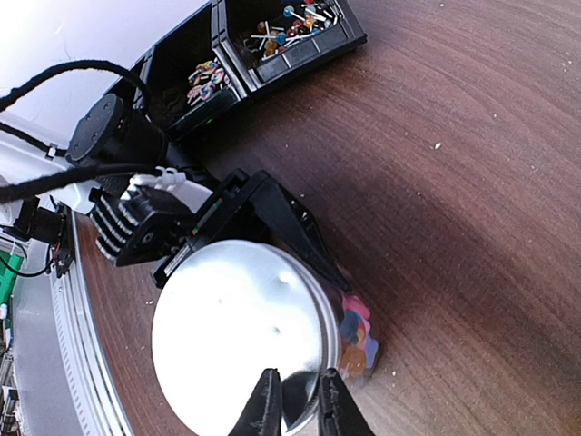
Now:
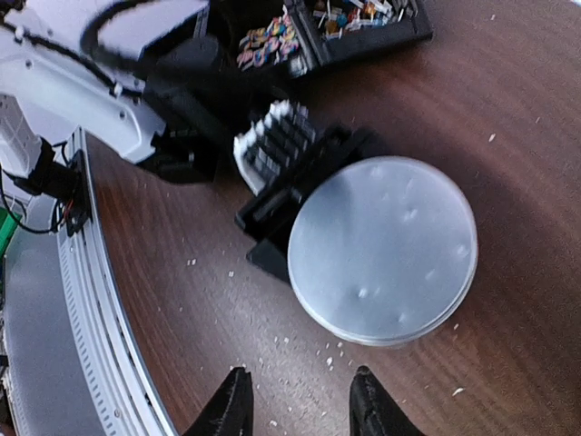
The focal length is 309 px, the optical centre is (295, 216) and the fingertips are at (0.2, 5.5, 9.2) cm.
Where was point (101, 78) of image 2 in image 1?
[35, 145]
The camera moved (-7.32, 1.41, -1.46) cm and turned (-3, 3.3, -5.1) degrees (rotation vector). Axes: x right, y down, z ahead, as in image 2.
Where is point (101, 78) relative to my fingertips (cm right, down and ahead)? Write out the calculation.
In image 1: (35, 145)
Lens distortion: too large to triangulate
Depth ~ 19.5 cm
Right of the camera ~ -15.5 cm
Down from the camera ~ -11.0 cm
Offset = (right, down, depth) - fingertips = (-15.5, -11.0, 19.5) - (0.2, 5.5, 9.2) = (-15.7, -16.5, 10.3) cm
Is that point where the fingertips would close? no
